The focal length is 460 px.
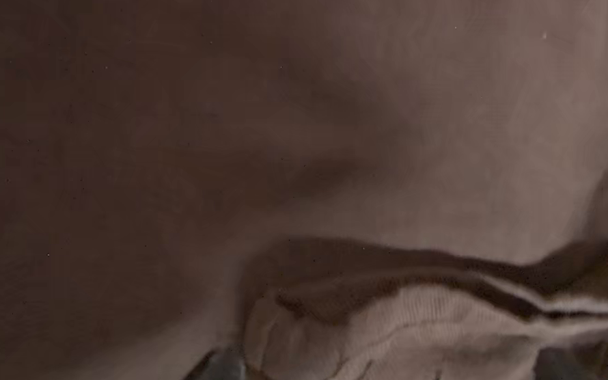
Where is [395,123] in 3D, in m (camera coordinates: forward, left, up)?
(0.124, -0.026, 0.018)

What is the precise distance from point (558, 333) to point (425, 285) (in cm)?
5.7

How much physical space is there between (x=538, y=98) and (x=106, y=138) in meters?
0.118

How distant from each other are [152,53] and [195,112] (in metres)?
0.015

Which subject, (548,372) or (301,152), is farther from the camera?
(301,152)

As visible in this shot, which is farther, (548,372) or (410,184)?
(410,184)

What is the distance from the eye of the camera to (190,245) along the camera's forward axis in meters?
0.121

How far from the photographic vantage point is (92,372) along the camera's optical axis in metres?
0.118

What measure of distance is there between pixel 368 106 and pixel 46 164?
7.4cm

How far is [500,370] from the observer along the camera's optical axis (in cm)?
15.3

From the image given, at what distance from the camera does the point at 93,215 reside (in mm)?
113

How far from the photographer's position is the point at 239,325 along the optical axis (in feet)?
0.438

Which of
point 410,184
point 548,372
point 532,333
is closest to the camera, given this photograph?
point 548,372

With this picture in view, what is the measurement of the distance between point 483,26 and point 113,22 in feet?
0.306

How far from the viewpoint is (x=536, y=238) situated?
148mm

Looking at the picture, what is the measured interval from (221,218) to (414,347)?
0.231 feet

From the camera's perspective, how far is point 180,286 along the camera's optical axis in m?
0.122

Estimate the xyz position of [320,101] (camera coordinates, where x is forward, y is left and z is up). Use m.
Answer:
(0.120, -0.005, 0.022)

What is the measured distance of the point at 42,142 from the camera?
0.351 ft

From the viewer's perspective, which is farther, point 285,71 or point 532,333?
point 532,333

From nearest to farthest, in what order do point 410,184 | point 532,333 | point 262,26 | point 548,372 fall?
point 548,372, point 262,26, point 410,184, point 532,333

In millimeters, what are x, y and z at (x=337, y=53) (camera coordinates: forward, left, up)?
(116, -9, 33)

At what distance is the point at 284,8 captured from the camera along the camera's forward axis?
0.110 m
